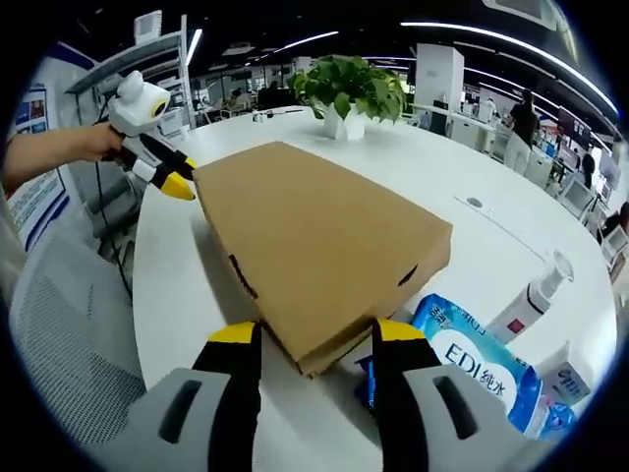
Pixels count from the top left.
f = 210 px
The spot at 352,128 sits 0.602 m from the camera.
In camera coordinates, the spot at 192,128 has a depth of 1.529 m.
The estimated depth of the spot at 249,81 from the camera is 4.967 m.
The 3D distance between the spot at 394,317 and the spot at 192,128 comes to 2.127 m.
The scene depth at the spot at 394,317 is 0.183 m.
Measured point to point, the spot at 184,337 and the spot at 249,81 are 7.091 m apart.
